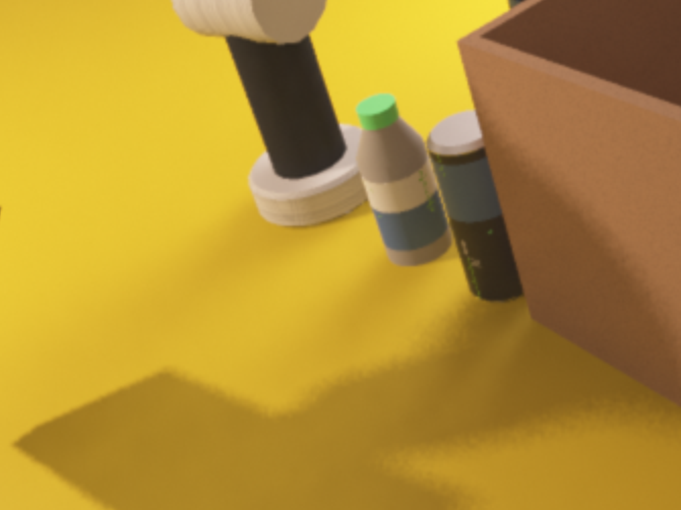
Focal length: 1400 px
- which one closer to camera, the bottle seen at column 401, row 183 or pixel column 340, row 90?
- The bottle seen at column 401, row 183.
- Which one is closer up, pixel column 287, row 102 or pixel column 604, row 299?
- Pixel column 604, row 299.
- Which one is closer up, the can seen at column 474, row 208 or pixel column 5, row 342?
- The can seen at column 474, row 208.
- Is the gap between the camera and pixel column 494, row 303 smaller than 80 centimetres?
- No.
